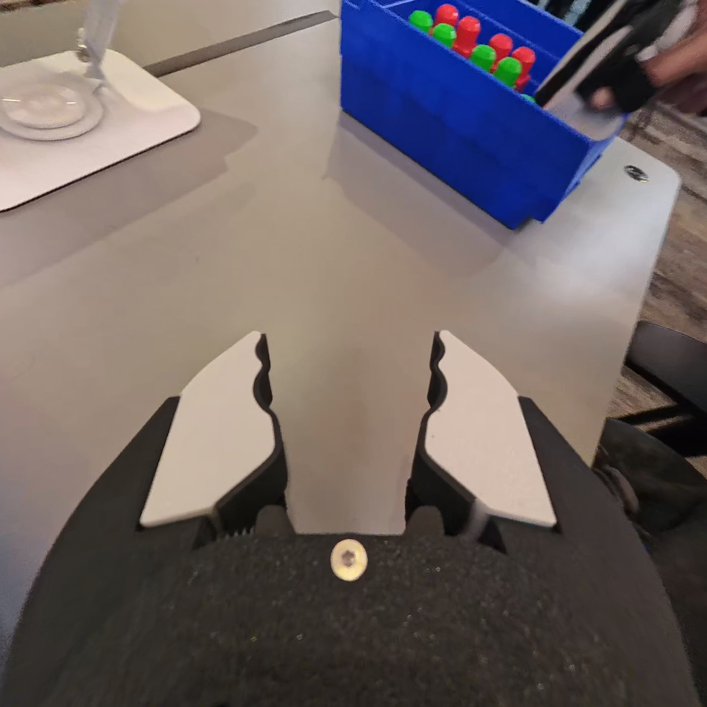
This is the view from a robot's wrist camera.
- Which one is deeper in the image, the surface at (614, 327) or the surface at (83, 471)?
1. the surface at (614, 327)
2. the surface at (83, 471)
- 1.
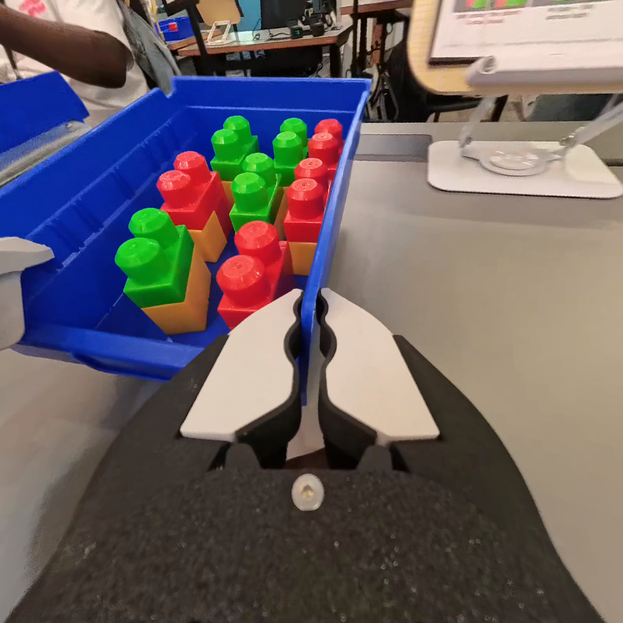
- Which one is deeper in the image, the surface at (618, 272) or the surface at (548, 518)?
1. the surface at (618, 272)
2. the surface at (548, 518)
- 1.
